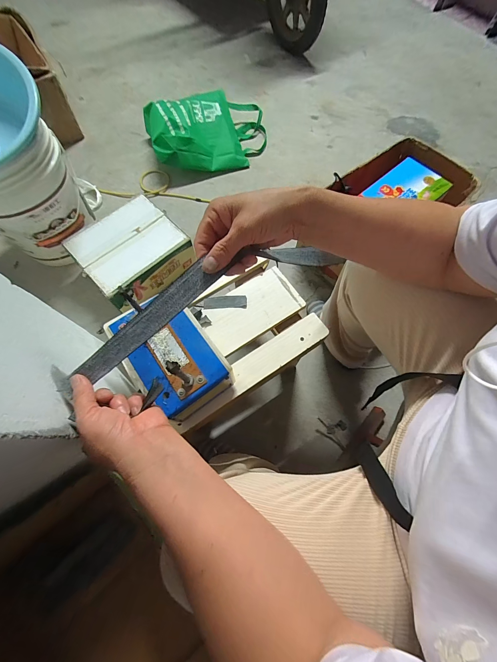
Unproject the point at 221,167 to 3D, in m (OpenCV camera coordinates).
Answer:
(-0.103, -0.616, 1.048)

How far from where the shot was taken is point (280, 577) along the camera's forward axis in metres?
0.222

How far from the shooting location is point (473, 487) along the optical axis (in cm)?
19.5

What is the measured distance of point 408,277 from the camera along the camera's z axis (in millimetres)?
361

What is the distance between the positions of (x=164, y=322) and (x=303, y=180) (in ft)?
3.248

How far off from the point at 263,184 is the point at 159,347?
903mm

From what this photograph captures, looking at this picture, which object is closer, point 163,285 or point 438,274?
point 438,274

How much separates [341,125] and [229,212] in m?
1.177

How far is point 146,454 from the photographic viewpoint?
256 mm

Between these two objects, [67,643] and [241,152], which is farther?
[241,152]

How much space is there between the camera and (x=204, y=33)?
4.583 ft

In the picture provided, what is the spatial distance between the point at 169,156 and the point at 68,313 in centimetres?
64.5

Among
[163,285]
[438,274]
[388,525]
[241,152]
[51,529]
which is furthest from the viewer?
[241,152]

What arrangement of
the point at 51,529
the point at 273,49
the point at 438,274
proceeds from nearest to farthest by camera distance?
the point at 438,274, the point at 51,529, the point at 273,49

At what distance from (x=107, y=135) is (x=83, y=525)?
1399 mm

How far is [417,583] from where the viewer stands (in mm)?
204

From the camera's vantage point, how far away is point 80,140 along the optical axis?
1125mm

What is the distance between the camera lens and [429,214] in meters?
0.319

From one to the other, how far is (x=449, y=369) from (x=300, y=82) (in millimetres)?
1409

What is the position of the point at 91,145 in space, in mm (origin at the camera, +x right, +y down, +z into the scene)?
(-634, -747, 1122)

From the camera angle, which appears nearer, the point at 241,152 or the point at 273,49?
the point at 241,152

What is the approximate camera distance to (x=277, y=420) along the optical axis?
762 millimetres

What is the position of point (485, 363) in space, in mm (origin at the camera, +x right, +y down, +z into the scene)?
(203, 28, 238)
